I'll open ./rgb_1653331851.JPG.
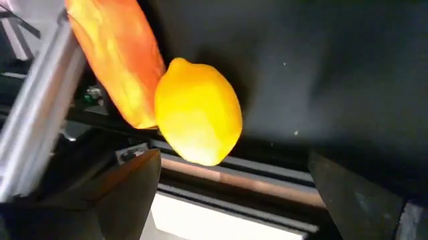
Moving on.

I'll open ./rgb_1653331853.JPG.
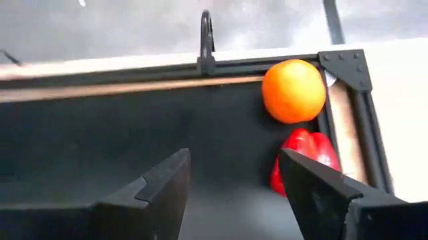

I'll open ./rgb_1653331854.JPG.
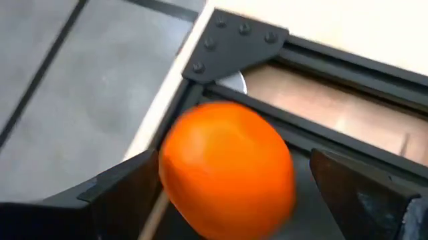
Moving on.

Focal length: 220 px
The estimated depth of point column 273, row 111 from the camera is 15.3 cm.
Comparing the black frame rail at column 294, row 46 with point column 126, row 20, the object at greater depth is point column 126, row 20.
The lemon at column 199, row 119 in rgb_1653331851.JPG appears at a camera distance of 12.6 cm.
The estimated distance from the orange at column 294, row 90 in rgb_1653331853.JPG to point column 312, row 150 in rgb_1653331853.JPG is 6.8 cm.
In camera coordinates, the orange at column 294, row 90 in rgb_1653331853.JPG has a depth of 24.0 cm.
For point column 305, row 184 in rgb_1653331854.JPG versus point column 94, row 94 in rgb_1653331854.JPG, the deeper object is point column 94, row 94 in rgb_1653331854.JPG.
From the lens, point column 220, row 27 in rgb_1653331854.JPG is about 17.3 cm away.
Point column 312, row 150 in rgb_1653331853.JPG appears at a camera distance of 22.7 cm.
